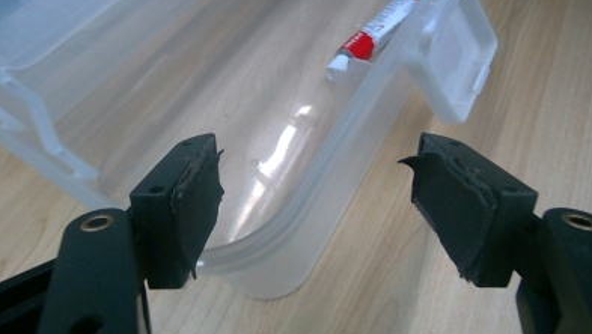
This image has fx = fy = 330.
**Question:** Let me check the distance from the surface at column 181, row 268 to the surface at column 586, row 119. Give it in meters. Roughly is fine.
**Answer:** approx. 0.27 m

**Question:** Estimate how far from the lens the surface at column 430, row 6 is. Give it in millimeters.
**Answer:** approx. 145 mm

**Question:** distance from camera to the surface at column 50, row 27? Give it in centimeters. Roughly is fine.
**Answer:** approx. 34 cm

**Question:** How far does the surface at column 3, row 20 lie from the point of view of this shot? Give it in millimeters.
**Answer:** approx. 354 mm

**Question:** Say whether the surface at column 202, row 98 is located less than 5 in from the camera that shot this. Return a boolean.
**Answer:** false

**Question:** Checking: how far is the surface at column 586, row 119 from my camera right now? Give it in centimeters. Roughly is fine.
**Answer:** approx. 22 cm

